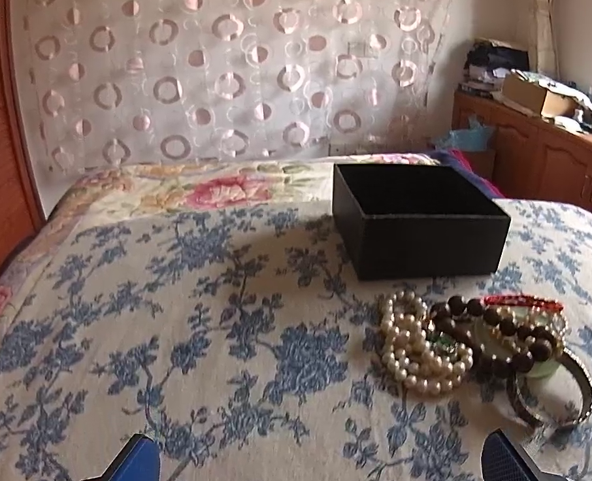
Checking: how far is the blue-flowered bedspread near (224, 400) from the cluttered wooden cabinet near (583, 172)?
(A) 142 inches
(B) 66 inches
(C) 14 inches
(D) 30 inches
Answer: B
Work out how far the open black box near (420, 230) is from the point at (455, 285).
(A) 6 inches
(B) 4 inches
(C) 1 inch
(D) 2 inches
Answer: D
Compute the depth of the cluttered wooden cabinet near (583, 172) in camera coordinates.
(A) 52 inches
(B) 242 inches
(C) 24 inches
(D) 112 inches
Answer: A
